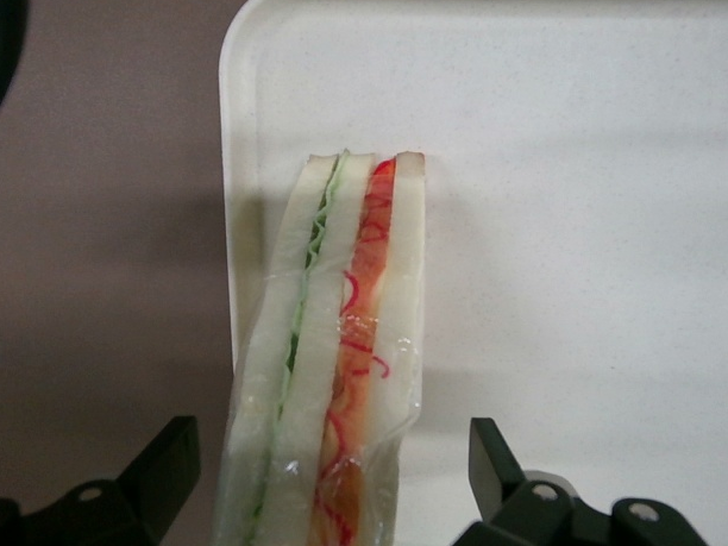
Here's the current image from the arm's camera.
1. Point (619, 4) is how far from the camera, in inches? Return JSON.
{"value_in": 6.4}
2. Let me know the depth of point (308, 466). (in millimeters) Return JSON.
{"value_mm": 116}
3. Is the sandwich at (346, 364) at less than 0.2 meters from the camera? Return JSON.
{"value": true}
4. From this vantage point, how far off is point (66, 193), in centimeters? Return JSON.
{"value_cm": 20.6}
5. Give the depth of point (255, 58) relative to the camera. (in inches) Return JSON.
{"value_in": 7.1}
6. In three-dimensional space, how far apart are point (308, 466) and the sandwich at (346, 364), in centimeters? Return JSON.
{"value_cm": 2.7}
